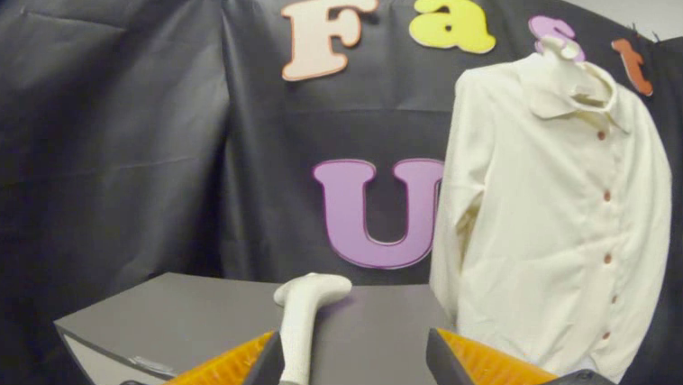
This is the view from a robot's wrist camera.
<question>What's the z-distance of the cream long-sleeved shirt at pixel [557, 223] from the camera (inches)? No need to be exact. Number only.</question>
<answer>12</answer>
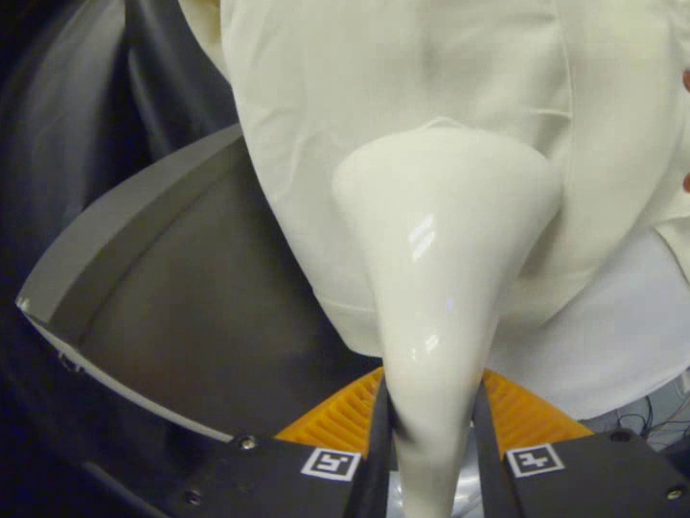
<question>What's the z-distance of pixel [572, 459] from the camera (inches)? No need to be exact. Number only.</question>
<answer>2</answer>
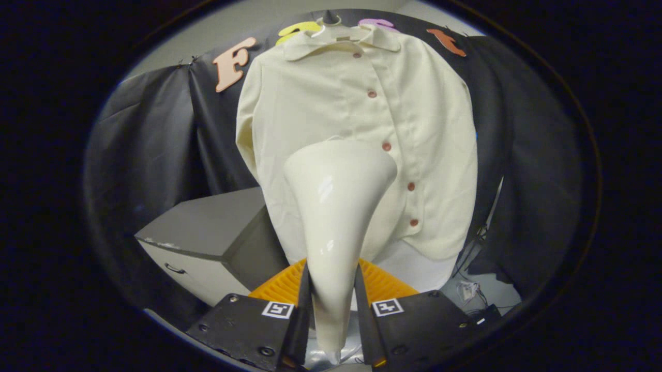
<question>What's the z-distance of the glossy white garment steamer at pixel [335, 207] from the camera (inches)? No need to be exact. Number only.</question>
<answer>5</answer>
